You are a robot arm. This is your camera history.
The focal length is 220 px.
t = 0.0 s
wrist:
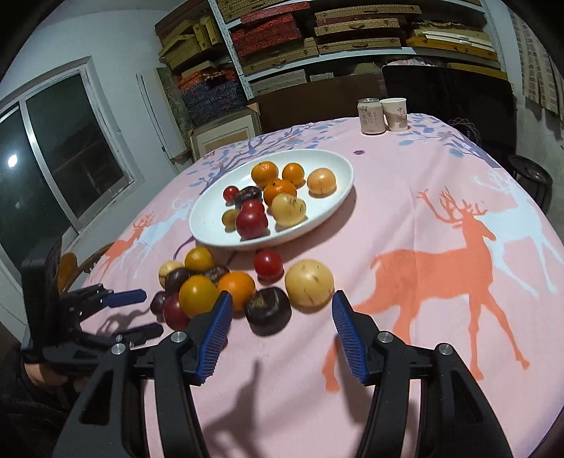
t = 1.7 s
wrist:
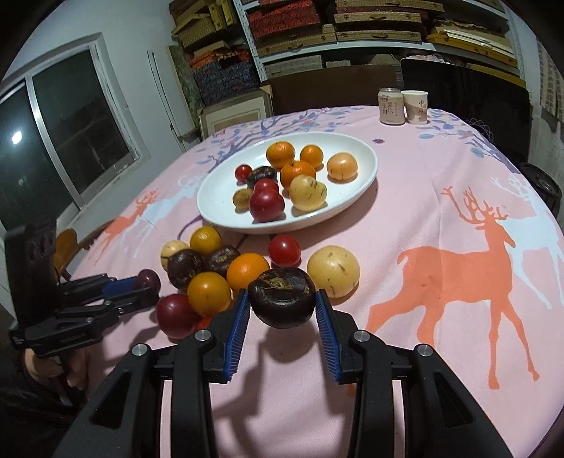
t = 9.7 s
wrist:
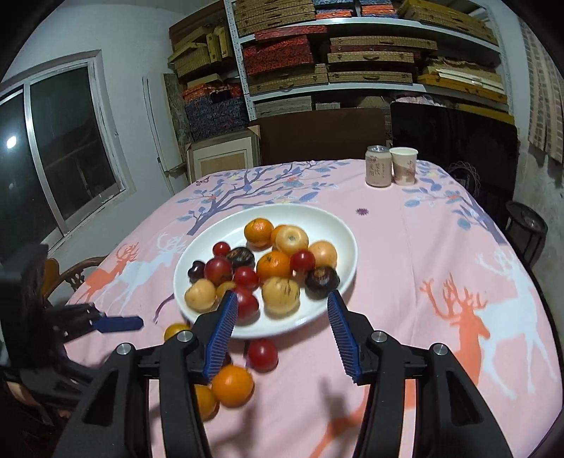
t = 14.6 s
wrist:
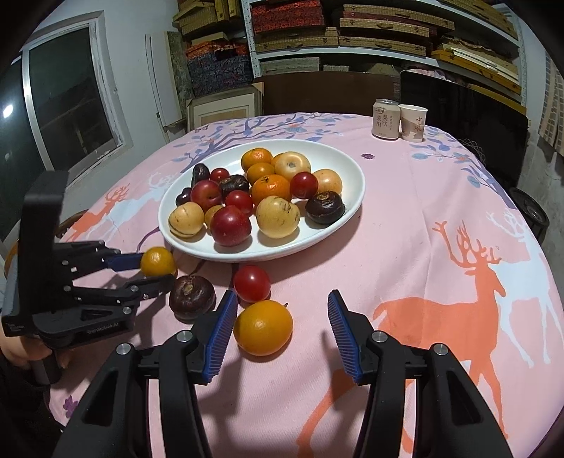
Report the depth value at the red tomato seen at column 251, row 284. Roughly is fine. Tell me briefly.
Depth: 0.16 meters.
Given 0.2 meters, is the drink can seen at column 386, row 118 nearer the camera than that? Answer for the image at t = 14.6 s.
Nope.
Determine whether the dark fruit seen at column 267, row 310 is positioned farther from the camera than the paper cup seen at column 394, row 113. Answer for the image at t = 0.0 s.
Nope.
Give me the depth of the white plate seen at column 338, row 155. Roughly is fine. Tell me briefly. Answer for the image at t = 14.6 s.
Approximately 0.28 meters.
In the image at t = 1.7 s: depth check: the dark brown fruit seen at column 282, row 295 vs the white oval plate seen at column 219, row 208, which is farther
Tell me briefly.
The white oval plate, I'd say.
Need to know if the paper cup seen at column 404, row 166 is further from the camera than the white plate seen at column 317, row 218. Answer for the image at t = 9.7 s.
Yep.
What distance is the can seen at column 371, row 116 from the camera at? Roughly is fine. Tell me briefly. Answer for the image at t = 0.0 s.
About 0.43 meters from the camera.
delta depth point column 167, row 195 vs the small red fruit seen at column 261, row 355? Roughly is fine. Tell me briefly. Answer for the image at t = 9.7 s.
1.32 meters behind.
